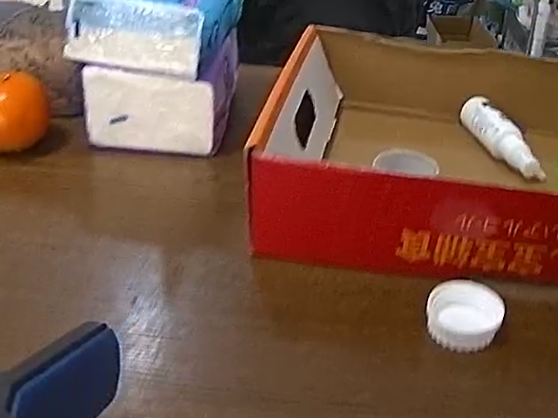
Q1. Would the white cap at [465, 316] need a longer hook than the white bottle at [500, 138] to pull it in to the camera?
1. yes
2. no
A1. 2

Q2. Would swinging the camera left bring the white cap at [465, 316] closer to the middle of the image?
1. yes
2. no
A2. 2

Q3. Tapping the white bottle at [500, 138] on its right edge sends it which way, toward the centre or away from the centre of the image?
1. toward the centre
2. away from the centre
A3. 1

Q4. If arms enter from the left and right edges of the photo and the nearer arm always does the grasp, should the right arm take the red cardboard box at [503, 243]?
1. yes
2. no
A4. 1

